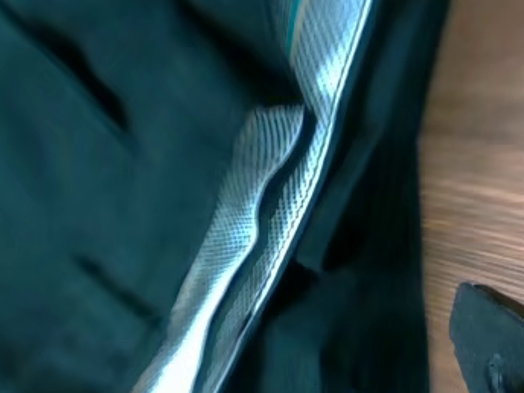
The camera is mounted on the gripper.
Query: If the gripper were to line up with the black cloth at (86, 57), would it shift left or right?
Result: Hmm, left.
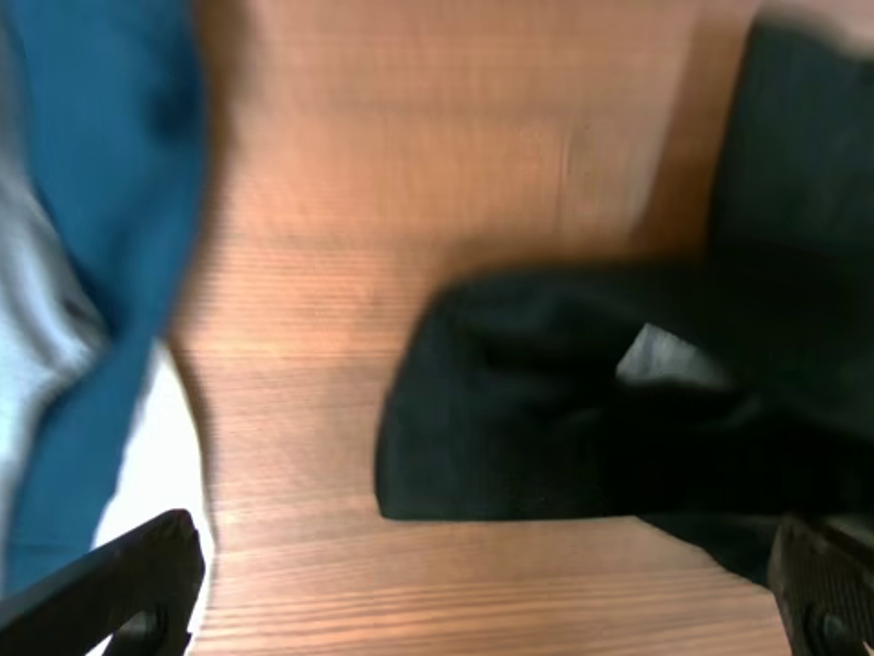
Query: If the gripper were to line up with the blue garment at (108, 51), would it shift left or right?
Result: Hmm, left.
